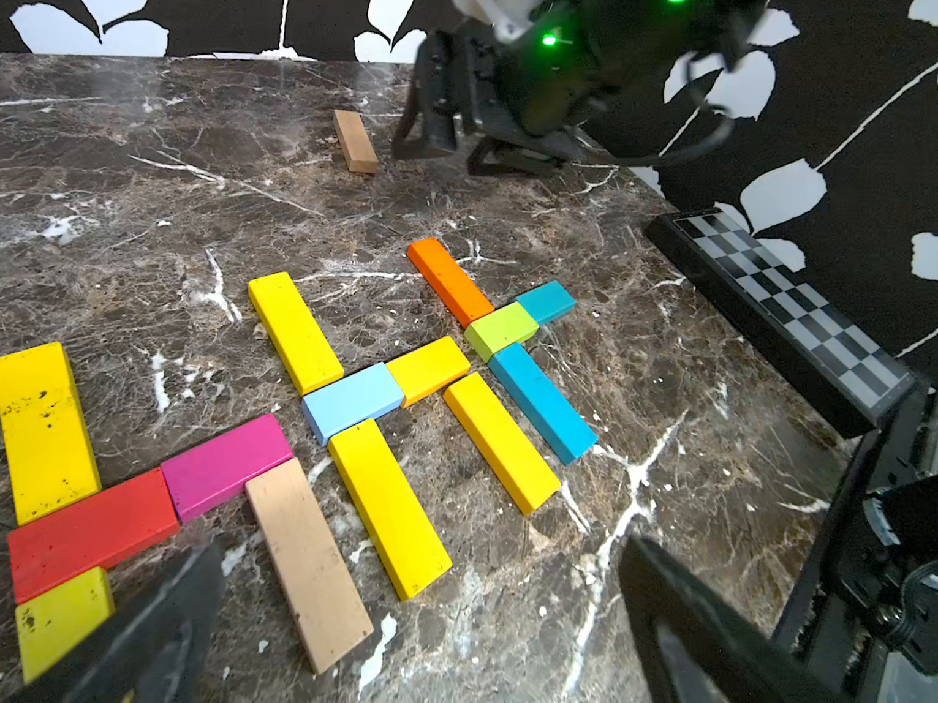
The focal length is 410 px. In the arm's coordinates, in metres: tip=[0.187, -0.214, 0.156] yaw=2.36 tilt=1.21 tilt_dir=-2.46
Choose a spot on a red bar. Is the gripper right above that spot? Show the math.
Red bar: pixel (92, 531)
Spot straight below the gripper: (335, 635)
Offset right in the image: about -0.115 m
Offset up in the image: about 0.032 m
Image right, in the arm's axes = (cos(yaw), sin(yaw)) = (cos(2.36), sin(2.36)) = (-0.710, 0.704)
Image up, in the arm's axes = (-sin(yaw), cos(yaw)) = (-0.704, -0.710)
Move = offset right * image right + offset up * image up = -0.115 * (-0.710, 0.704) + 0.032 * (-0.704, -0.710) = (0.059, -0.104) m
Goal = tip + move = (0.187, -0.214) + (0.059, -0.104) = (0.246, -0.318) m
Length of the move = sqrt(0.059^2 + (-0.104)^2) = 0.120 m
Lined up (within 0.02 m)? 0.120 >= 0.02, so no
